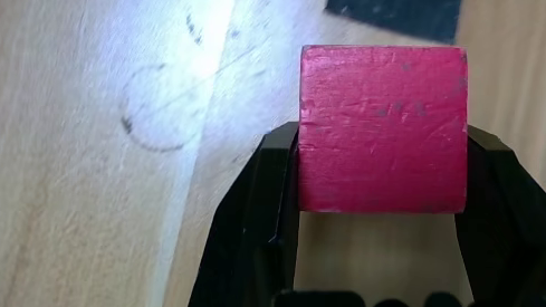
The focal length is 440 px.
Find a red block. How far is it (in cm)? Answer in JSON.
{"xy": [382, 128], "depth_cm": 10.9}
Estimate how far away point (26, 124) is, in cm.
15.3
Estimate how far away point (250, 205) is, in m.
0.088
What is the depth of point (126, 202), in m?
0.152
